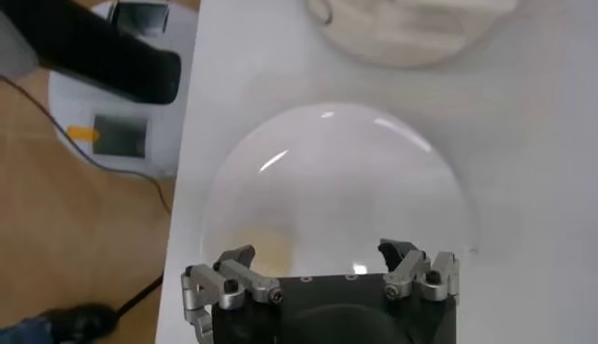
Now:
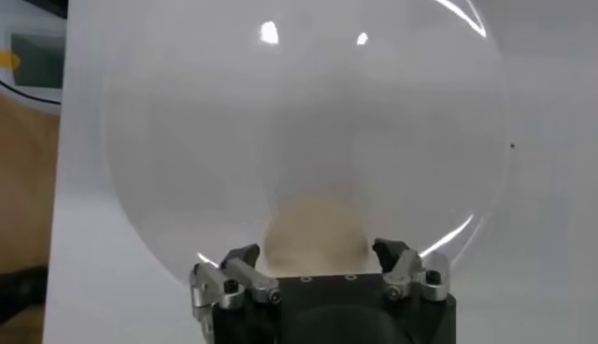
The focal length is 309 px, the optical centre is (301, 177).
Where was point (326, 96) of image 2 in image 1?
[345, 215]
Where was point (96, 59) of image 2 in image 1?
[196, 187]
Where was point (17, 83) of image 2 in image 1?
[95, 152]
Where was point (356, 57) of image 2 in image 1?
[365, 189]
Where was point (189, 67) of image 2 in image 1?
[256, 196]
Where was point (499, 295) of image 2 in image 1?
out of view
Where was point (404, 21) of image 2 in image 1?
[398, 166]
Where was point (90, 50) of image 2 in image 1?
[193, 181]
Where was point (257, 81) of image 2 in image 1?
[299, 204]
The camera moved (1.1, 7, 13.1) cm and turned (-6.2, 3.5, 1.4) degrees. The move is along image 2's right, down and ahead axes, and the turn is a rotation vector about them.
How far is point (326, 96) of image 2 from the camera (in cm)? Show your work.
Same point in image 1: (345, 215)
Lens distortion: small
Without the rotation = (345, 215) rotated by (6.2, -3.5, -1.4) degrees = (326, 180)
Disparity in y = 180 - 96 = 84 px
Pixels from centre = 180 - 177 = 3 px
Depth = (focal length * move down - pixels from centre * move ahead) / disparity = (309 * 7 - 3 * 13.1) / 84 = (2163 - 39.3) / 84 = 2123.7 / 84 = 25.3 cm
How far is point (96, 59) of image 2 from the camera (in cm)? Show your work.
Same point in image 1: (196, 187)
Lens distortion: small
Without the rotation = (196, 187) rotated by (6.2, -3.5, -1.4) degrees = (174, 156)
Disparity in y = 156 - 59 = 97 px
Pixels from centre = 156 - 177 = -21 px
Depth = (focal length * move down - pixels from centre * move ahead) / disparity = (309 * 7 - (-21) * 13.1) / 97 = (2163 - (-275.1)) / 97 = 2438.1 / 97 = 25.1 cm
